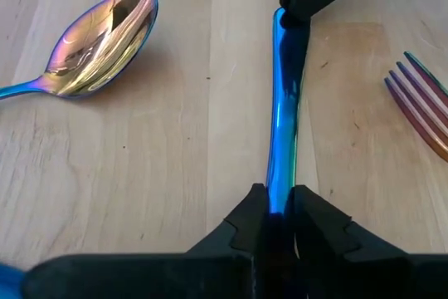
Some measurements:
In the wrist camera frame, the gripper points at the fork at pixel column 444, row 124 by going up.
In the wrist camera frame, the gripper points at the spoon at pixel column 100, row 46 by going up.
To line up with the spoon at pixel column 100, row 46, the gripper must shift left.
Depth-wise, along the approach, the spoon at pixel column 100, row 46 lies in front of the fingers by 26 millimetres.
The TCP must translate sideways to align with the fork at pixel column 444, row 124, by 65 millimetres right.
